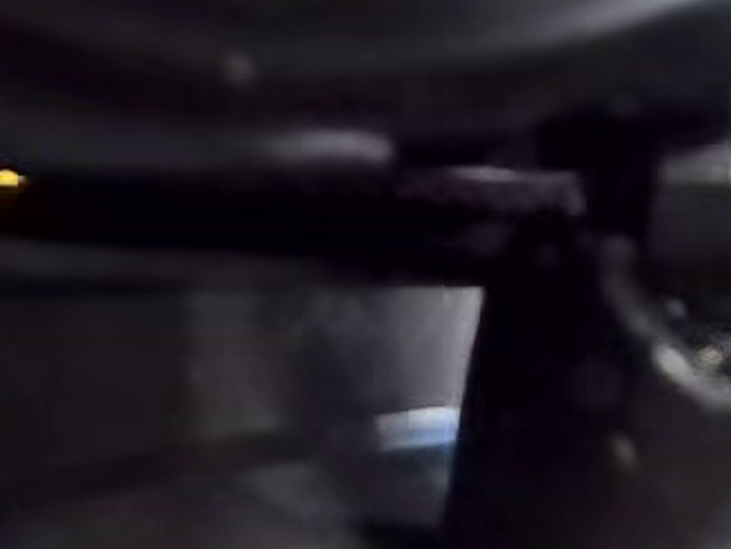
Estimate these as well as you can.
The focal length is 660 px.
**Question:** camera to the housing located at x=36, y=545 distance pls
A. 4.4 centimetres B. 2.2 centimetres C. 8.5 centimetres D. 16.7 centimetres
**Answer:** C. 8.5 centimetres

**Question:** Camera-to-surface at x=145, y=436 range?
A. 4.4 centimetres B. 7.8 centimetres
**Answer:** B. 7.8 centimetres

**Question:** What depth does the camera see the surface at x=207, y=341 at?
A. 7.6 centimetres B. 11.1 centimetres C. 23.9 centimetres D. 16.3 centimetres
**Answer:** A. 7.6 centimetres

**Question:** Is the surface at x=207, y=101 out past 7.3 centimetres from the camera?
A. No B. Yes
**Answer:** A. No

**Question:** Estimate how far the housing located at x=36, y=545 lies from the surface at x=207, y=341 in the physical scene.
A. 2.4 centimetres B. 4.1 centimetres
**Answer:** B. 4.1 centimetres

